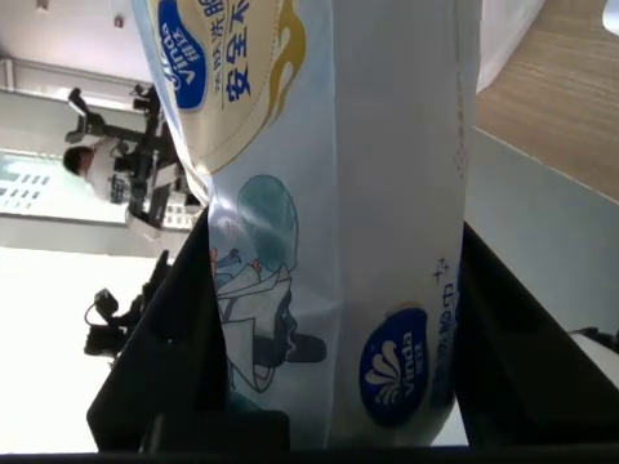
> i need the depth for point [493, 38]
Approximately 351 mm
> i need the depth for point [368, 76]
Approximately 73 mm
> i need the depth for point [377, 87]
Approximately 73 mm
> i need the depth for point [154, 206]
Approximately 1685 mm
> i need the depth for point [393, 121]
Approximately 73 mm
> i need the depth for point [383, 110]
Approximately 73 mm
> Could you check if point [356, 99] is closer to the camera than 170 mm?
Yep
